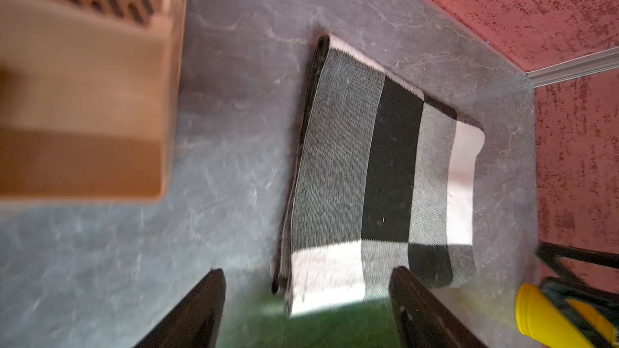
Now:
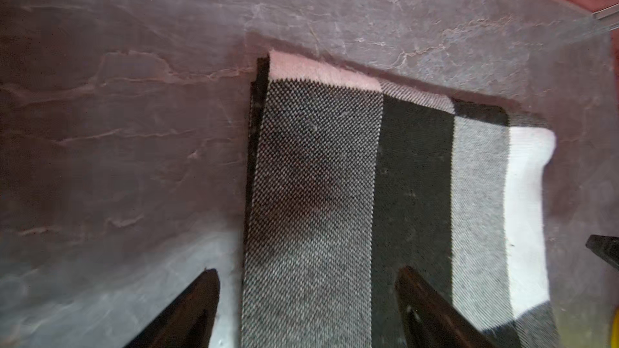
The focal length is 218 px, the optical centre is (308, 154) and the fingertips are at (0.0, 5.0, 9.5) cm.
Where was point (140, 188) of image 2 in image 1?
[249, 90]
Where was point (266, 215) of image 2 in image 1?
[317, 120]
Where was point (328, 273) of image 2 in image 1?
[343, 167]
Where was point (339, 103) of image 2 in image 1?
[361, 71]
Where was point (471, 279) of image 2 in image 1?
[423, 207]
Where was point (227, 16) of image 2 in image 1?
[304, 9]
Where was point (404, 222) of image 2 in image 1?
[388, 153]
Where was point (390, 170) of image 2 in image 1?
[383, 120]
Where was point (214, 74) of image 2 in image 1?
[293, 40]
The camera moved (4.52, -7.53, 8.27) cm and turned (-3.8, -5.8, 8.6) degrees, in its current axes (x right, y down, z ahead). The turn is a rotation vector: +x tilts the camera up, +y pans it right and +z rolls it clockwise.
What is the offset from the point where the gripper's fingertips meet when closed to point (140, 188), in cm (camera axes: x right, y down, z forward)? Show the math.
In image 1: (249, 90)
Lens distortion: small
Without the rotation = (249, 90) rotated by (3.8, 5.8, -8.6) degrees = (261, 84)
Disparity in x = 261 - 140 = 121 px
Pixels from centre = 261 - 308 = -47 px
Depth = (focal length * move right - pixels from centre * move ahead) / disparity = (218 * 4.52 - (-47) * 8.27) / 121 = (985.36 - (-388.69)) / 121 = 1374.05 / 121 = 11.4 cm
Right of the camera ~ -8.8 cm
Down from the camera ~ 1.6 cm
From the fingertips = (right, down, depth) - fingertips = (-8.8, 1.6, 11.4) - (0.0, 5.0, 9.5) = (-8.8, -3.4, 1.9) cm
Between the fingers? no
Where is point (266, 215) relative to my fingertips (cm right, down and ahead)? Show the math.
In image 1: (317, 120)
Lens distortion: small
Without the rotation = (317, 120) rotated by (3.8, 5.8, -8.6) degrees = (333, 102)
Disparity in y = 102 - 215 = -113 px
Pixels from centre = 102 - 154 = -52 px
Depth = (focal length * move down - pixels from centre * move ahead) / disparity = (218 * (-7.53) - (-52) * 8.27) / (-113) = (-1641.54 - (-430.04)) / (-113) = -1211.5 / (-113) = 10.7 cm
Right of the camera ~ -2.1 cm
Down from the camera ~ 2.8 cm
From the fingertips = (right, down, depth) - fingertips = (-2.1, 2.8, 10.7) - (0.0, 5.0, 9.5) = (-2.1, -2.2, 1.2) cm
Between the fingers? no
